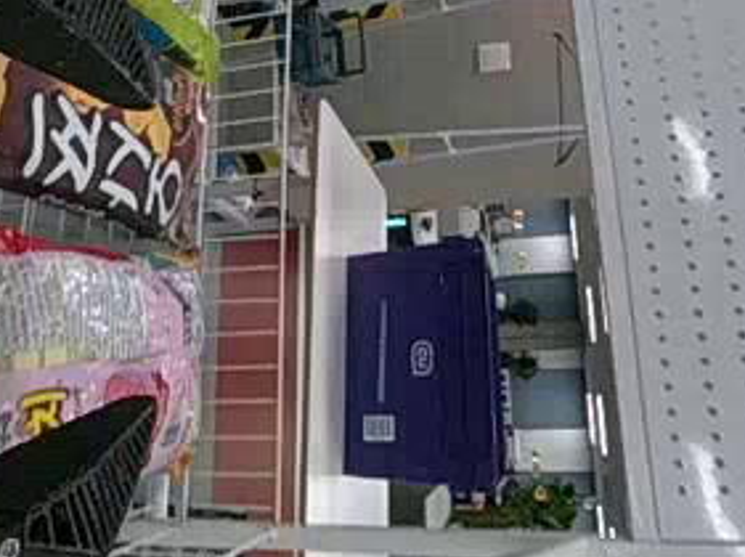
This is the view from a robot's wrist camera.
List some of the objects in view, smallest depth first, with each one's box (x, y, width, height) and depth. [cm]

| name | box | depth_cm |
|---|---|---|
| dark blue box | [345, 239, 161, 252] | 127.5 |
| green plant | [451, 483, 127, 47] | 798.4 |

